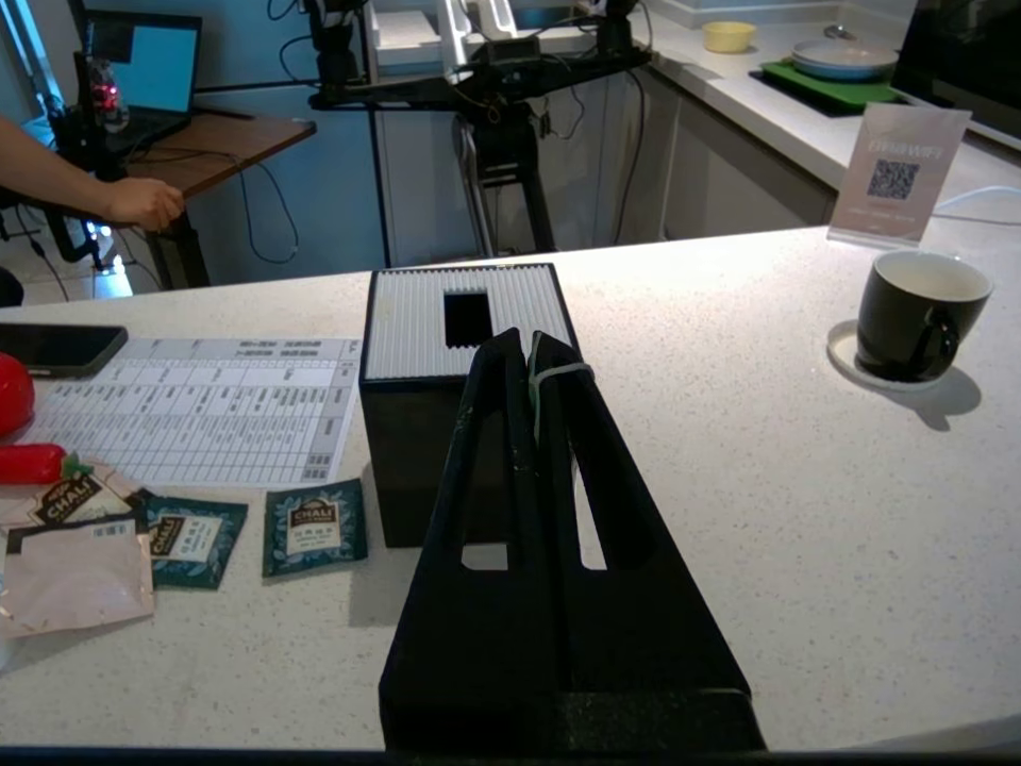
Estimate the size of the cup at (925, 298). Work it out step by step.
Actual span: about 11.9 cm
Edge pixels: (902, 381), (939, 254)
Span in pixels = sqrt((939 - 902)^2 + (381 - 254)^2) = 132 px
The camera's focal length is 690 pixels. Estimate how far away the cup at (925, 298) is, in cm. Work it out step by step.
Depth = focal length * actual span / span in pixels = 690 * 11.9 / 132 = 62.2 cm
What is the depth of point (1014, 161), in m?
1.001
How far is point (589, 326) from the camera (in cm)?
70.5
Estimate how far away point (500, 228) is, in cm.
176.2
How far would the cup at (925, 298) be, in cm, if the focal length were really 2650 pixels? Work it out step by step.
Depth = focal length * actual span / span in pixels = 2650 * 11.9 / 132 = 238.9 cm
